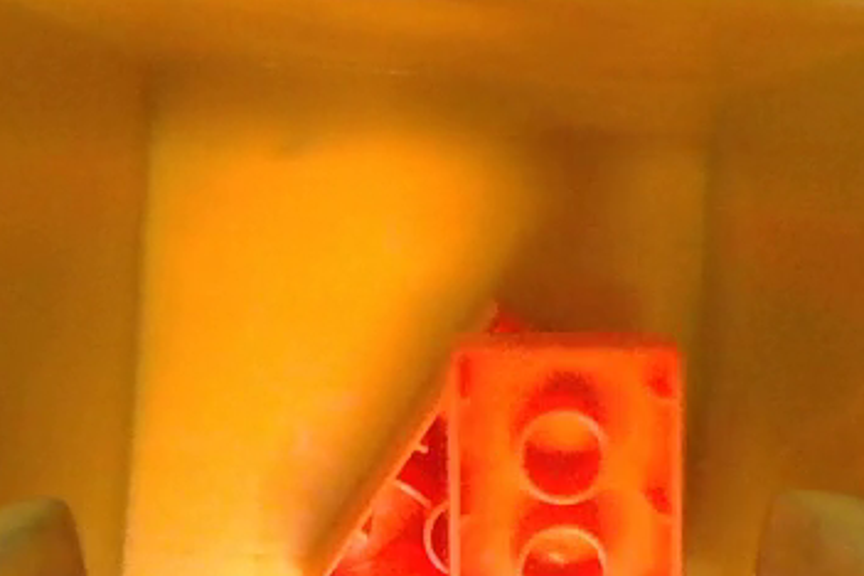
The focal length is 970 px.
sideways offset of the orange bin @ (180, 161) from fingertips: Left 4.1 cm
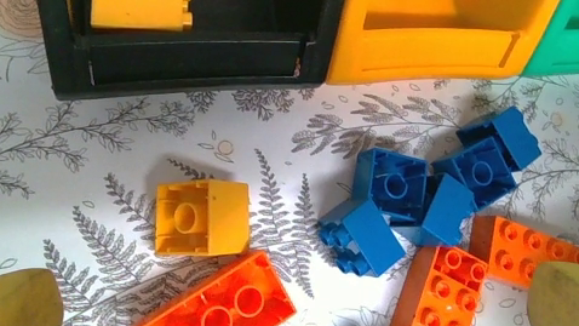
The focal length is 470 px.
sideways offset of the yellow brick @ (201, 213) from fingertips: Left 3.8 cm
